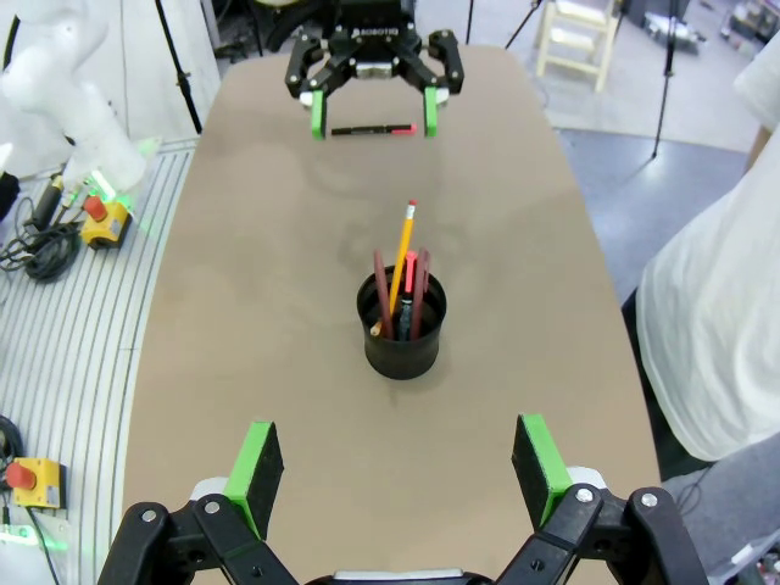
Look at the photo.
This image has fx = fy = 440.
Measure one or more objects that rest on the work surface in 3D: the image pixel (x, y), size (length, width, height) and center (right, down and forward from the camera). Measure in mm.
- black pen cup: [393, 358], [84, 77, 88], [11, 44, 447] mm

